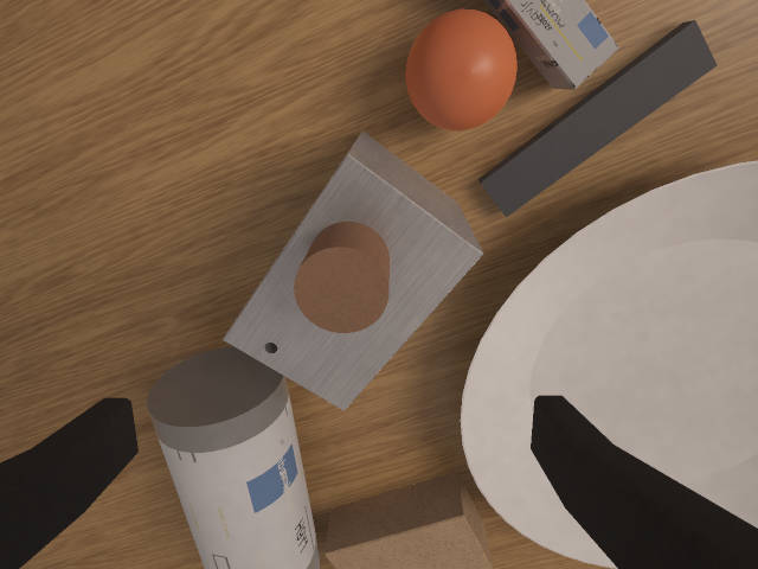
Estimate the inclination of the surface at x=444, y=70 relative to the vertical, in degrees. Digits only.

67

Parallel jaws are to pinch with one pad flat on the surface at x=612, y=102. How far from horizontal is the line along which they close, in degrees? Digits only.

90

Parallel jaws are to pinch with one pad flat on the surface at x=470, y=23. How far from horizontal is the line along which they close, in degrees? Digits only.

42

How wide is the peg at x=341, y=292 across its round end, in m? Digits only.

0.03

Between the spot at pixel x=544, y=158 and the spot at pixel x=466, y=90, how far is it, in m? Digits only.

0.06

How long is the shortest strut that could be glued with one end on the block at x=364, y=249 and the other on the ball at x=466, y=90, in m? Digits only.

0.02

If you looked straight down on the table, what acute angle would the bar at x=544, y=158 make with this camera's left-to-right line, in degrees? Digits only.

40

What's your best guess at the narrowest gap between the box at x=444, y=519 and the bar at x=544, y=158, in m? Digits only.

0.17

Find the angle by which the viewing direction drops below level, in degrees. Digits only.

65

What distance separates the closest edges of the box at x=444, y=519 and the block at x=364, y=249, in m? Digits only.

0.12

